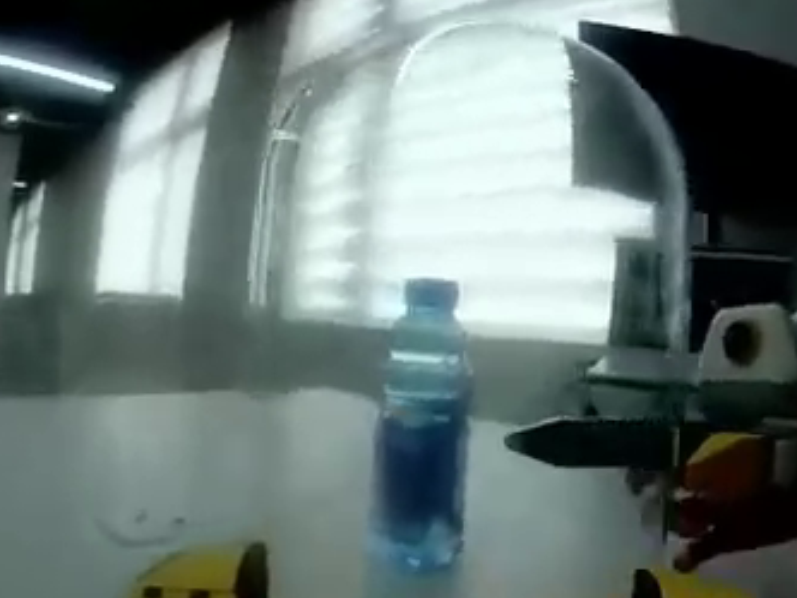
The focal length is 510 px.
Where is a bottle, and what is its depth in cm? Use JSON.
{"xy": [426, 411], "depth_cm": 33.6}
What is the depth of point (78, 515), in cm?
33.2
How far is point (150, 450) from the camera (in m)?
0.570
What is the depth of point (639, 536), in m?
0.433
